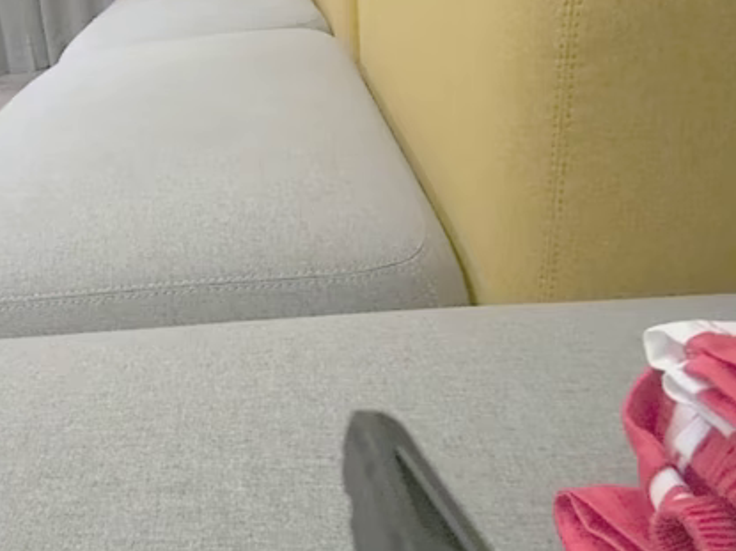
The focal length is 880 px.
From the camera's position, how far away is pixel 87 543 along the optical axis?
303mm

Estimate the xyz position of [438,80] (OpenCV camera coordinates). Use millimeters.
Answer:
(58, -172, 844)

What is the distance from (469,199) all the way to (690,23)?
21.4cm

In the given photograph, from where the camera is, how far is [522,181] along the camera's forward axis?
0.64 m

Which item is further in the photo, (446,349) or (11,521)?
(446,349)

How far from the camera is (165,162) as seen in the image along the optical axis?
832 millimetres

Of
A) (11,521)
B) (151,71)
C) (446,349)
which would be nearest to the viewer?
(11,521)

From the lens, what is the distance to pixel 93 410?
1.292ft

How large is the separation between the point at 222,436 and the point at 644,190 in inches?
13.63

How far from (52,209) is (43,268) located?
91 millimetres

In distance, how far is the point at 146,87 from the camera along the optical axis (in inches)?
46.31

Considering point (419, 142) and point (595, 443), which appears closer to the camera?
point (595, 443)

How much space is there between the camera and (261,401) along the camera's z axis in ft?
1.32

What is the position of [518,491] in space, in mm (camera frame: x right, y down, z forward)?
(54, 80, 338)

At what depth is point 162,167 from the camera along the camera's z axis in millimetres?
811

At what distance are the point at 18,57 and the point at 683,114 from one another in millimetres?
3567

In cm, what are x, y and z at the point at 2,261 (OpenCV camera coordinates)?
(-29.2, -1.5, 67.1)

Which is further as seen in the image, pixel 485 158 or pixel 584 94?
pixel 485 158

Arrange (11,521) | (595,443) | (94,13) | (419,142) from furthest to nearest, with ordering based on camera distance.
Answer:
1. (94,13)
2. (419,142)
3. (595,443)
4. (11,521)

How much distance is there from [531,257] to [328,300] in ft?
0.46

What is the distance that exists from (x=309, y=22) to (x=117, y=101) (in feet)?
2.57

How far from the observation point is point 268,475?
1.130 ft

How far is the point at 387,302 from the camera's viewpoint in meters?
0.68
